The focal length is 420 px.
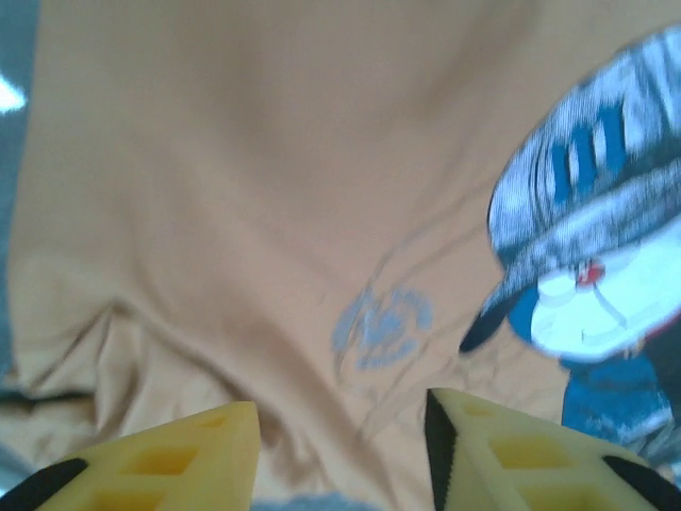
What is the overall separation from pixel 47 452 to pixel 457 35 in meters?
0.235

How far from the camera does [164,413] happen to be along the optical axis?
0.606 ft

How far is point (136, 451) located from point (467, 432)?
0.052m

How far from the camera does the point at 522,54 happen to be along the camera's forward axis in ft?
0.463

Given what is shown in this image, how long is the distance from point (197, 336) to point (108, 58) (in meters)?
0.103

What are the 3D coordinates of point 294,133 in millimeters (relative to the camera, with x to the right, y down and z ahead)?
(-14, -40, 138)

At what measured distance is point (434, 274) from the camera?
0.180 meters

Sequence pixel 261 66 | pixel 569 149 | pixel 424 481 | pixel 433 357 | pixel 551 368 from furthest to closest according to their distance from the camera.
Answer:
pixel 424 481
pixel 551 368
pixel 433 357
pixel 569 149
pixel 261 66

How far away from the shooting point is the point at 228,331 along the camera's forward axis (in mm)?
171

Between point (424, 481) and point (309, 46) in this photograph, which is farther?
point (424, 481)

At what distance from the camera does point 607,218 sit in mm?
186

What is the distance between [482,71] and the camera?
0.141 metres

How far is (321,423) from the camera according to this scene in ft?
0.695

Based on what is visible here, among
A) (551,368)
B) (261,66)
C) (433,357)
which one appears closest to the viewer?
(261,66)

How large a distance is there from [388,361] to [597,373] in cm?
13.6

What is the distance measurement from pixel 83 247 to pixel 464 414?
0.431 ft

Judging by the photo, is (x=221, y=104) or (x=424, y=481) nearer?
(x=221, y=104)

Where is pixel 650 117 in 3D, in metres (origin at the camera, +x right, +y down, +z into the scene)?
(0.125, -0.055, 0.165)

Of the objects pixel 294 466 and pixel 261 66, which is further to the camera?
pixel 294 466

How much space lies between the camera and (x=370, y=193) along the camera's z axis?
15.4 cm

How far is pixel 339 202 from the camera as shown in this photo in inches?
6.04

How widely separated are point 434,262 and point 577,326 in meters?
0.100

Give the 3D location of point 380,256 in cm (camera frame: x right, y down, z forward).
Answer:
(1.8, 0.0, 16.9)
